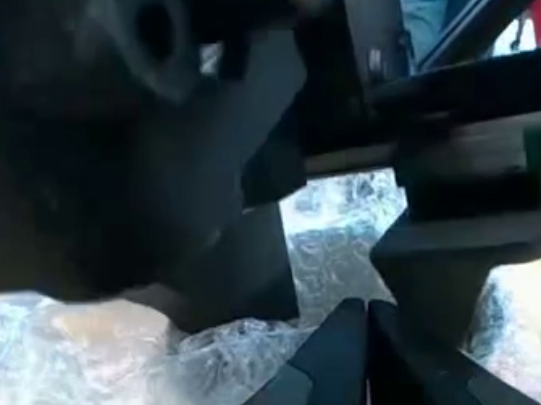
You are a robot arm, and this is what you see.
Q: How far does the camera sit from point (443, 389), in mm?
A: 64mm.
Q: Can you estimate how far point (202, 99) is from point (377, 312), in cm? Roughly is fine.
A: 5cm.
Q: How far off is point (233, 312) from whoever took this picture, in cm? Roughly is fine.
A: 13cm.
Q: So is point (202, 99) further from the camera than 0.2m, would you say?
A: No.
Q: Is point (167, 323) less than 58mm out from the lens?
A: No.
